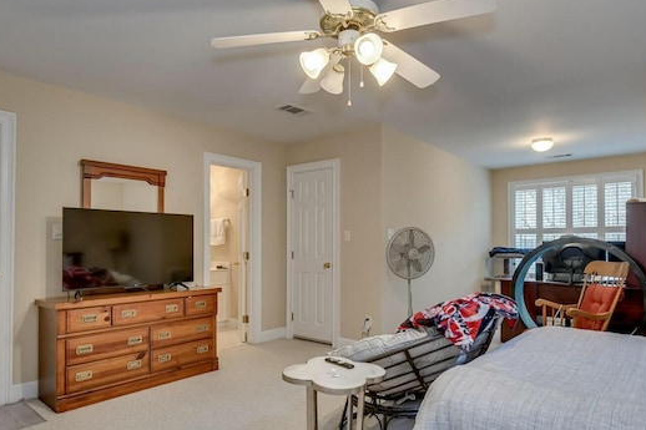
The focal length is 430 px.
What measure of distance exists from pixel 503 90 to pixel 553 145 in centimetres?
231

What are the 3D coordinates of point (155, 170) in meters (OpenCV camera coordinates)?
(-1.52, -0.40, 3.94)

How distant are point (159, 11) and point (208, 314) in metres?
2.48

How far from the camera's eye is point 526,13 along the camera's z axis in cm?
231

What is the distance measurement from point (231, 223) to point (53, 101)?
263cm

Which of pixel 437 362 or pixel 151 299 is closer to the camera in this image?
pixel 437 362

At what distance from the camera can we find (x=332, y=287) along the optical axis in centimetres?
475

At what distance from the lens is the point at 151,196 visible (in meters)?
3.91

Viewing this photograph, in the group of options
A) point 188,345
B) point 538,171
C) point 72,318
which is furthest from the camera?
point 538,171

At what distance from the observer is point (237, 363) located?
406 centimetres

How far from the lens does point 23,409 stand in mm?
2954

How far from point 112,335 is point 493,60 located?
3.30 m

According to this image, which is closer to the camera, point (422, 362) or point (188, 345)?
point (422, 362)

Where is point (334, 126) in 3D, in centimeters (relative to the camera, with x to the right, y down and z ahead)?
(12, -92, 455)

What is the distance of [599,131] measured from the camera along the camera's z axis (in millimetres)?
4761

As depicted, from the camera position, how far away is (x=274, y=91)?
345 centimetres

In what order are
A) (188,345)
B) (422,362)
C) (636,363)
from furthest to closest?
(188,345) → (422,362) → (636,363)

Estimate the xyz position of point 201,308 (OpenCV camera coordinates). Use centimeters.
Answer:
(-106, 82, 376)

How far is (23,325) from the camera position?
3.15m

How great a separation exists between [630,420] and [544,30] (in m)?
2.14

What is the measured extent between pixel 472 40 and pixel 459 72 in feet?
1.62

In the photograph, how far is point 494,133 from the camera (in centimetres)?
487
